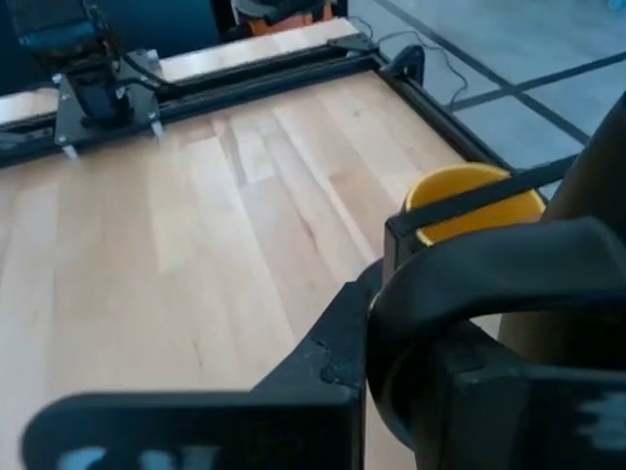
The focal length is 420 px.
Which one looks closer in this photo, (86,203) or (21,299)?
(21,299)

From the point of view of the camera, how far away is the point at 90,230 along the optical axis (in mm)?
451

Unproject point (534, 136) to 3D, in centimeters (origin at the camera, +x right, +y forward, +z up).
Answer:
(94.4, 178.8, 42.0)

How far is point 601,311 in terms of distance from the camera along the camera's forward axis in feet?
0.25

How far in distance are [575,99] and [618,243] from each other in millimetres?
2251

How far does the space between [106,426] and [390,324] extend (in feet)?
0.19

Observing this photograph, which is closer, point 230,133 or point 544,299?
point 544,299

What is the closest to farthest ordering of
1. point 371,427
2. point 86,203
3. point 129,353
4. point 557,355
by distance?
point 557,355, point 371,427, point 129,353, point 86,203

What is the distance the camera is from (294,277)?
0.39 metres

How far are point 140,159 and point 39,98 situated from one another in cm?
24.9

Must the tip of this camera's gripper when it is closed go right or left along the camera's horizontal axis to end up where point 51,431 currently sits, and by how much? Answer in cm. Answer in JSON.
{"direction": "left", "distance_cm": 3.8}

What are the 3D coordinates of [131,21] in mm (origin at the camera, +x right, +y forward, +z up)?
(-681, 1633, 800)

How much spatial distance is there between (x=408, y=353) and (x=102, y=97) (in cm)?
55.6

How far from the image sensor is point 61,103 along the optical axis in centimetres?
57.4

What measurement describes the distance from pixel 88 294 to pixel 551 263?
1.324ft

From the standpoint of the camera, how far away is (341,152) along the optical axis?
0.50 m

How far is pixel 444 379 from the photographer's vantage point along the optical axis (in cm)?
6.3

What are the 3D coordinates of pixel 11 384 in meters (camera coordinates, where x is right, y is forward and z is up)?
(-0.233, 0.340, -0.115)

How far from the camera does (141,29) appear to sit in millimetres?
1658

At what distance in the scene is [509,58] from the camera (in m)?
2.26

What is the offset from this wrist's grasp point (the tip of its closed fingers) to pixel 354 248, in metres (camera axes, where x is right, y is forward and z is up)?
(0.023, 0.294, 0.006)

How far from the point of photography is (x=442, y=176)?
0.30m

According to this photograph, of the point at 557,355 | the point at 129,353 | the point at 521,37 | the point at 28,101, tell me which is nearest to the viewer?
the point at 557,355

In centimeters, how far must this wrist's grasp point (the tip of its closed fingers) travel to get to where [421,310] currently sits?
3.0

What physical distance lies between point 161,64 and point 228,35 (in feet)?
4.59

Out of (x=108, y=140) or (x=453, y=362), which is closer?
(x=453, y=362)

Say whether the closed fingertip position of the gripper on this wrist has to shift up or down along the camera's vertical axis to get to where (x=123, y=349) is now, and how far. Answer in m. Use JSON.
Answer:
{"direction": "down", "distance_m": 0.073}
